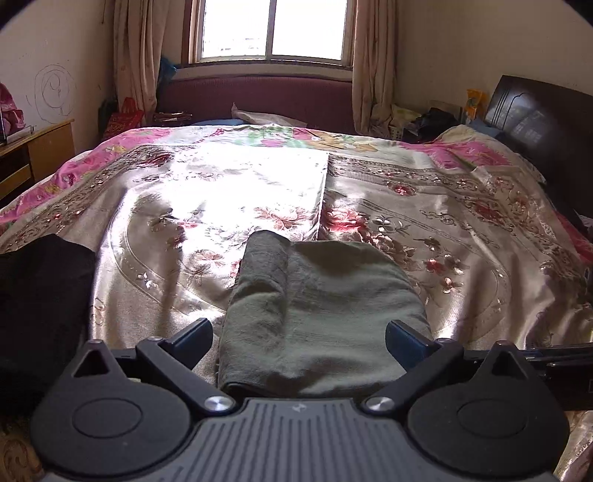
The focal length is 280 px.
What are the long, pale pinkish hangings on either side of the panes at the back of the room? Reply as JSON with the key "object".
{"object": "curtains"}
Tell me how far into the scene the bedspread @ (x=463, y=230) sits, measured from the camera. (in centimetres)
55.2
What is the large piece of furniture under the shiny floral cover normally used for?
Sleeping
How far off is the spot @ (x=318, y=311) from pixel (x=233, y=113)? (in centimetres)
205.2
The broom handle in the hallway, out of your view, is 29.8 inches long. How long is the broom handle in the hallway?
29.8 inches
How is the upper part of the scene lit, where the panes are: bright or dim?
Very bright, overexposed
